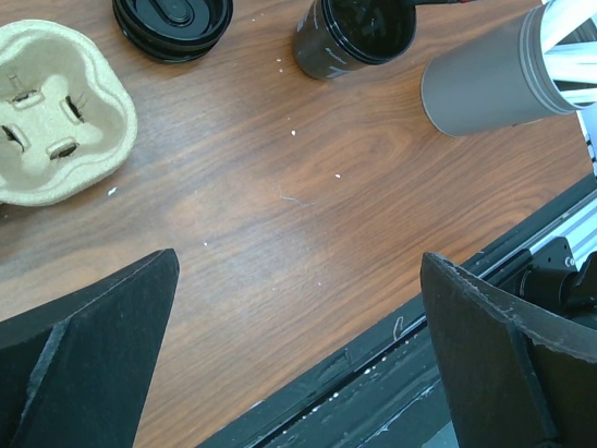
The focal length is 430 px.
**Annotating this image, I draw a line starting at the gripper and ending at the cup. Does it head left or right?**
right

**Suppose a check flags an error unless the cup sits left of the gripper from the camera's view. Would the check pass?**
no

